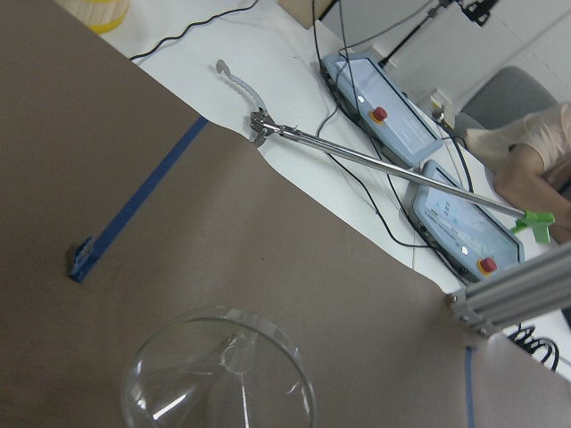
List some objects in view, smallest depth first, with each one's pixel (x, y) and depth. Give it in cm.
1. blue tape: [86, 255]; 29.6 cm
2. clear glass bowl: [217, 366]; 30.8 cm
3. blue tape: [469, 399]; 44.3 cm
4. gray chair: [511, 94]; 159.9 cm

